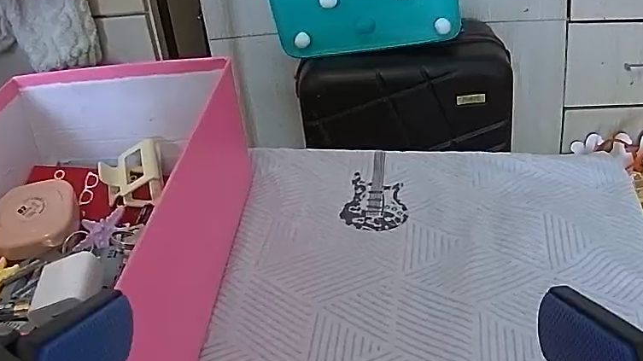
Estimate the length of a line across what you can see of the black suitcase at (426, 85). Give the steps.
Physical size: about 34.9 cm
Endpoints: (296, 84), (512, 86)
Size in the image = sqrt((512 - 296)^2 + (86 - 84)^2) = 216 px
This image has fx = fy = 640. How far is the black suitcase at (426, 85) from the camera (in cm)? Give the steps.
Distance from the camera = focal length * physical size / size in the image = 640 * 34.9 / 216 = 103.4 cm
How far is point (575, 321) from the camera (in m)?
0.113
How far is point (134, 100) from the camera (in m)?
0.505
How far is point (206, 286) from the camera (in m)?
0.388
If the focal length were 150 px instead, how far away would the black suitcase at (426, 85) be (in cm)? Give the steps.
Distance from the camera = focal length * physical size / size in the image = 150 * 34.9 / 216 = 24.2 cm
